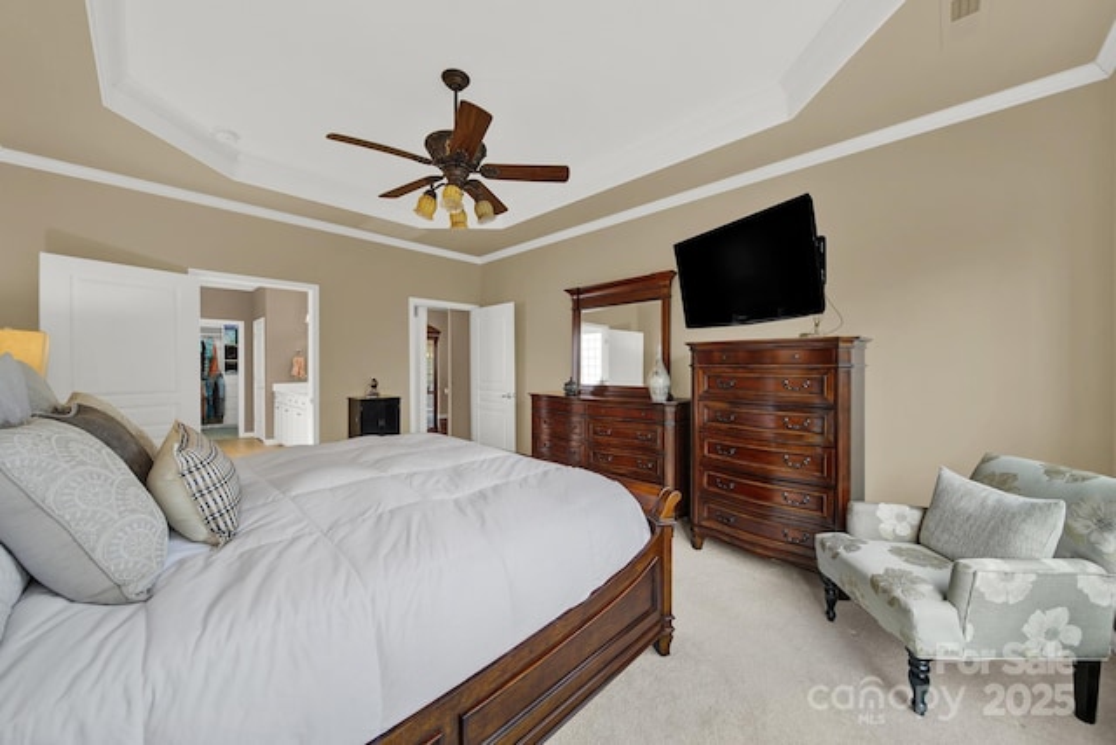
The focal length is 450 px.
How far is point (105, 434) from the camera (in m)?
1.350
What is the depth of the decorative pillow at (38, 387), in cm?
143.5
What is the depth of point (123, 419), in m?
1.589
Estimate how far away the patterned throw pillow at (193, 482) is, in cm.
120.6
